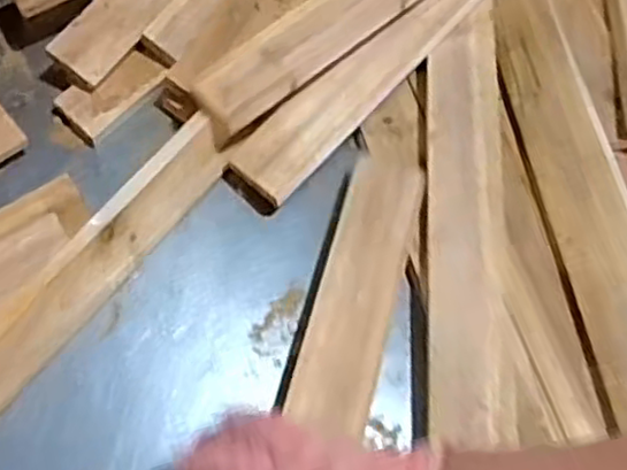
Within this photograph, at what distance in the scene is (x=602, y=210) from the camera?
0.65 meters

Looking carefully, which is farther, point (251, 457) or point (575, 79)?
point (575, 79)

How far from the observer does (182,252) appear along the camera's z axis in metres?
0.66

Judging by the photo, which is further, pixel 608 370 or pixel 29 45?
pixel 29 45

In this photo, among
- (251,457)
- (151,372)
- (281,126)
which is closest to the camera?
(251,457)

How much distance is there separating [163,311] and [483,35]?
1.311ft

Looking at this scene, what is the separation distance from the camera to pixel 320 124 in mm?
683

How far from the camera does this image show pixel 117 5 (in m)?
0.71

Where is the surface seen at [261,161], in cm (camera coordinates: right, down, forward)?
(-4.8, -6.6, 67.4)

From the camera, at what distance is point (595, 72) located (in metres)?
0.74

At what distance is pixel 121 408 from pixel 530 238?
1.213 feet

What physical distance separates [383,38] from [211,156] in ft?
0.64

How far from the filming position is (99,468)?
0.59 meters

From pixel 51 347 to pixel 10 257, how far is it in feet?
0.26

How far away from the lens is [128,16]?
2.319 feet

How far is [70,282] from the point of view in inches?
23.11

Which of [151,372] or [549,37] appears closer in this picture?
[151,372]

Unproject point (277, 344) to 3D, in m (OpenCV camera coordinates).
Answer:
(-0.033, 0.087, 0.641)

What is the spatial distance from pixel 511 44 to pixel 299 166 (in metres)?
0.25

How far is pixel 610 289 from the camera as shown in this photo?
2.122 ft

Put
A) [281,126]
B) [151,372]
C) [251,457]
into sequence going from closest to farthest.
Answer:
[251,457]
[151,372]
[281,126]

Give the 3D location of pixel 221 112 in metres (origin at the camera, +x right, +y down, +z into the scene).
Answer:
(-0.079, -0.105, 0.632)

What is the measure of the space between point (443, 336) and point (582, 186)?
0.17 m
